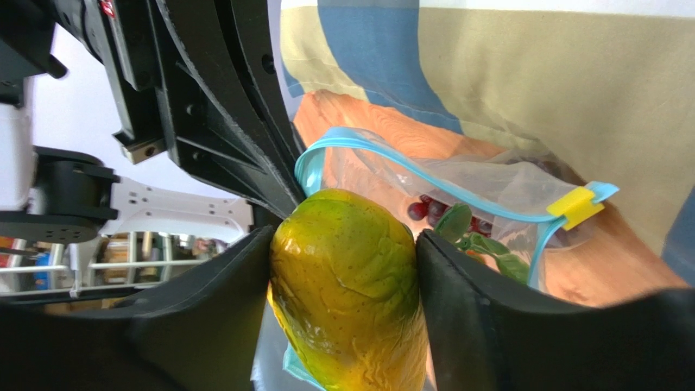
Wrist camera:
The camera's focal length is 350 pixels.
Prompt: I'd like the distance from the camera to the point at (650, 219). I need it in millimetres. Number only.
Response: 203

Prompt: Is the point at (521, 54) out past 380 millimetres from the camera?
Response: Nope

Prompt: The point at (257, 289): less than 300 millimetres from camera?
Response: Yep

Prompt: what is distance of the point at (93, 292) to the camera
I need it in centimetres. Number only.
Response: 401.6

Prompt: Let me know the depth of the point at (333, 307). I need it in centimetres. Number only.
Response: 11.7

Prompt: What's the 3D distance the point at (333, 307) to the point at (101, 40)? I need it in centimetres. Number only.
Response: 14.3

